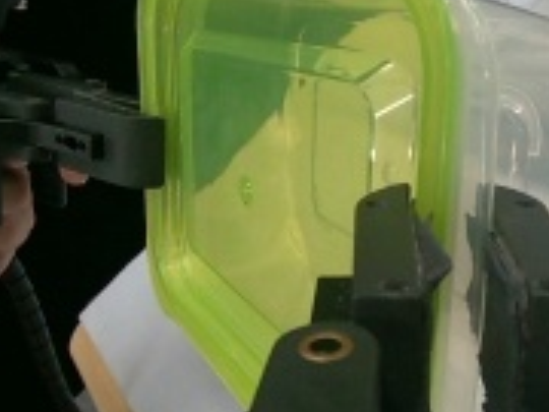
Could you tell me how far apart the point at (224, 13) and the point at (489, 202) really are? 13.9 cm.
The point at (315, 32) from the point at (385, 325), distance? 12.2 cm.
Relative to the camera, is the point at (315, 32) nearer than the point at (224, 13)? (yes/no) Yes.
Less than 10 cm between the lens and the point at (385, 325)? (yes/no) Yes.
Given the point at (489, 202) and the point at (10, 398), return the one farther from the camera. The point at (10, 398).
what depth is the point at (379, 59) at 16.4 cm.
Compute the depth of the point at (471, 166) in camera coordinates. 9.4 cm.
